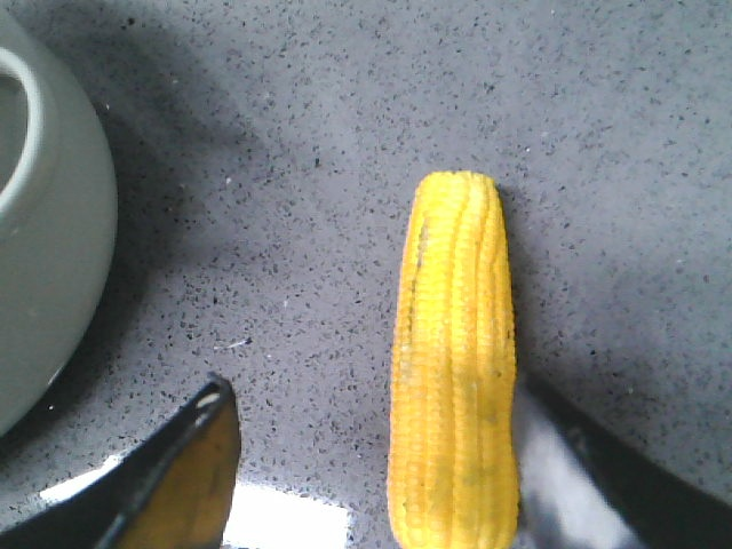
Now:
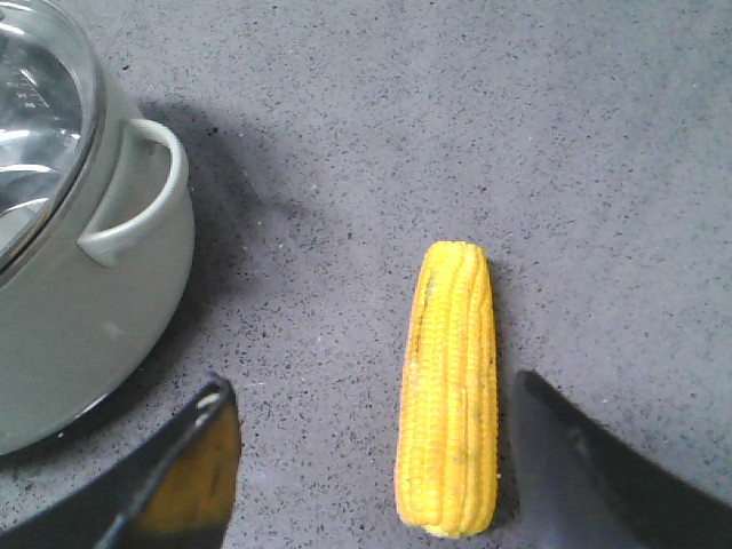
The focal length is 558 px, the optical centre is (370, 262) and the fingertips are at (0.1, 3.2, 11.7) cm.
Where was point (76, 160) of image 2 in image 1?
out of view
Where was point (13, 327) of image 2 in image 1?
out of view
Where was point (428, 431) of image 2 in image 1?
[428, 442]
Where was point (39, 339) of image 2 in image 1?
out of view
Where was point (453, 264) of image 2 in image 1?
[455, 206]
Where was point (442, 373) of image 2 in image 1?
[444, 361]
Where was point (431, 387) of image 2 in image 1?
[431, 381]
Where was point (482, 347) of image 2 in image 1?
[496, 320]
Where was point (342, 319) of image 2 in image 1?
[313, 276]
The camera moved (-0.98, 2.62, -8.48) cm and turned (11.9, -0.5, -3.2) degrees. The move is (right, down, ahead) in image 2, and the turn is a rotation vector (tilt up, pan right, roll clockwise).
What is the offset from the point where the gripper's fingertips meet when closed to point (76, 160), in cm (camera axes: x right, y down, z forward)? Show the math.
Match in image 1: out of view, so can't triangulate
Estimated depth ≈ 25.2 cm
Right of the camera ≈ -13.1 cm
Down from the camera ≈ -4.6 cm
Offset = (right, down, depth) − fingertips = (-13.1, -4.6, 25.2) − (0.1, 3.2, 11.7) = (-13.2, -7.8, 13.5) cm
Between the fingers? no
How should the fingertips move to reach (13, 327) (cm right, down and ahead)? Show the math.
Match in image 1: out of view, so can't triangulate
Estimated depth ≈ 23.9 cm
Right of the camera ≈ -15.1 cm
Down from the camera ≈ 2.7 cm
Offset = (right, down, depth) − fingertips = (-15.1, 2.7, 23.9) − (0.1, 3.2, 11.7) = (-15.2, -0.5, 12.2) cm
Between the fingers? no
